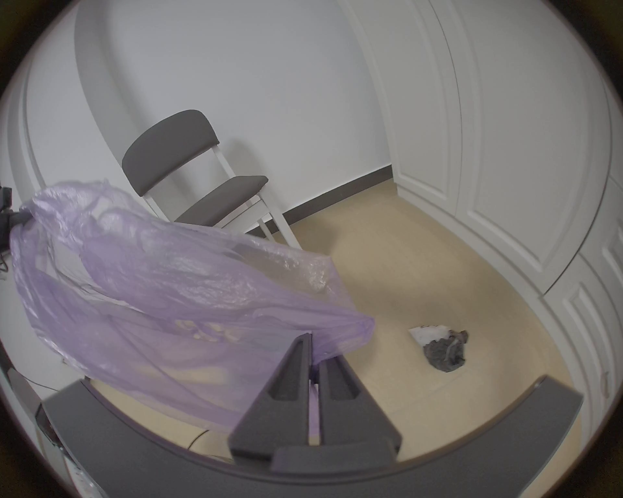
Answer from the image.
- Does the camera see the point at [423, 124] at a greater distance than the point at [231, 114]? Answer yes or no.
- No.
- Does the camera see the point at [361, 302] at a greater distance than the point at [200, 213]? Answer yes or no.
- Yes.
- Does the camera see the point at [334, 146] at a greater distance than the point at [418, 314]? Answer yes or no.
- Yes.
- Find the distance between the point at [427, 132] and the camera. Report lengths in mm. No need to be exact.
- Around 414 millimetres.
- I need the actual distance from the point at [427, 132] to the point at [334, 146], not the on-screen one. Report lengths in mm. No need to be exact.
- Around 501 millimetres.
